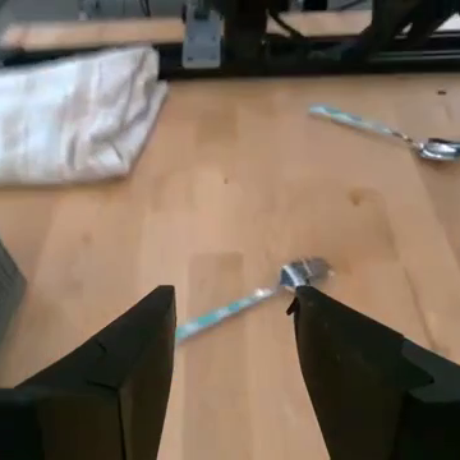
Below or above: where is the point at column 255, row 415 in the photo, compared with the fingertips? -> In the photo, the point at column 255, row 415 is below the fingertips.
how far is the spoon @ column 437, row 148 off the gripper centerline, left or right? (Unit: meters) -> I'd say 0.238 meters right.
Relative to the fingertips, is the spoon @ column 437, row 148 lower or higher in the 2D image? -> The spoon @ column 437, row 148 is higher in the 2D image.
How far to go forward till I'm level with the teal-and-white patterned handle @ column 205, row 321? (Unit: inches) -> I'd say 7.6 inches.
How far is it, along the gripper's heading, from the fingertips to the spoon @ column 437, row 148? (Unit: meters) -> Estimated 0.343 meters.
